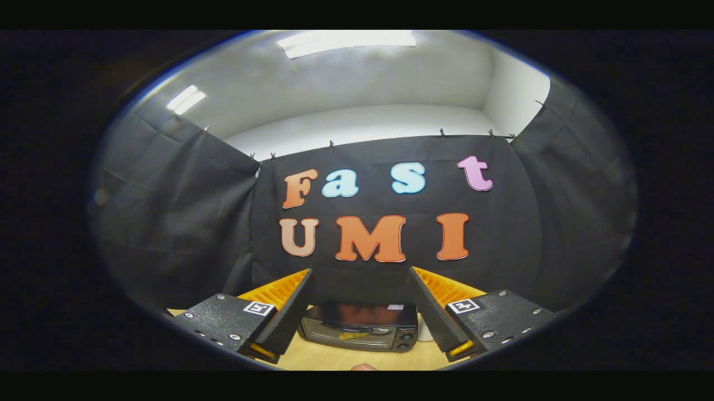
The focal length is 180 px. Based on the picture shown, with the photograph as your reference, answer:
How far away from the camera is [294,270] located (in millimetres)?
1074

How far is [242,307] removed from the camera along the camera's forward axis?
0.067 m

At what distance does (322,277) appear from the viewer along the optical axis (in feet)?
3.280

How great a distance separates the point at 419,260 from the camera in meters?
0.891

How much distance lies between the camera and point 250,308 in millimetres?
68

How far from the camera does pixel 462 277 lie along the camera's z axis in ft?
2.616
